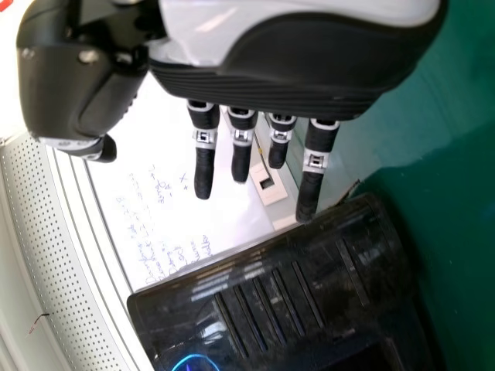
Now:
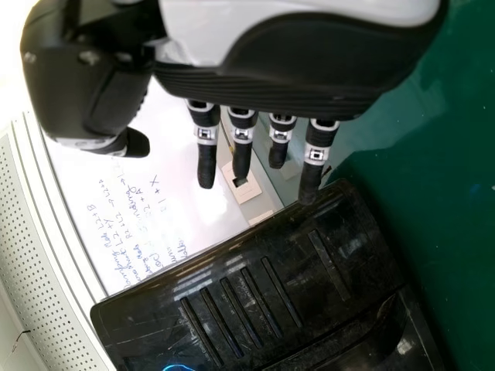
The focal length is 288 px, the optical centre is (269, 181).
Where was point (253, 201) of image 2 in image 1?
[278, 204]
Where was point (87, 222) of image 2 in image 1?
[115, 213]
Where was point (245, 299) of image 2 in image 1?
[274, 297]
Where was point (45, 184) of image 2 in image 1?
[76, 174]
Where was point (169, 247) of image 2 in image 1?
[193, 243]
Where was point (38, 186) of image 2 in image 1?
[68, 175]
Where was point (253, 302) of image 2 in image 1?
[280, 301]
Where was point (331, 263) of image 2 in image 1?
[354, 270]
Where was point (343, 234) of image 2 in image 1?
[367, 244]
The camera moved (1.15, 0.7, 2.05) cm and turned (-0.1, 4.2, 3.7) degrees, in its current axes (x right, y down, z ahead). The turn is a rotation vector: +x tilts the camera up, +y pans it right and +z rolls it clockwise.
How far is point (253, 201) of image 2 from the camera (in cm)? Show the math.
Same point in image 1: (278, 204)
Lens distortion: small
With the camera's turn undone = (278, 204) rotated by (0.1, -4.2, -3.7) degrees = (258, 204)
Parallax in x = 258 - 253 = 5 px, too small to triangulate
Estimated depth ≈ 69.2 cm
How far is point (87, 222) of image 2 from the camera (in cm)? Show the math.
Same point in image 1: (115, 213)
Lens distortion: too large to triangulate
Estimated depth ≈ 64.2 cm
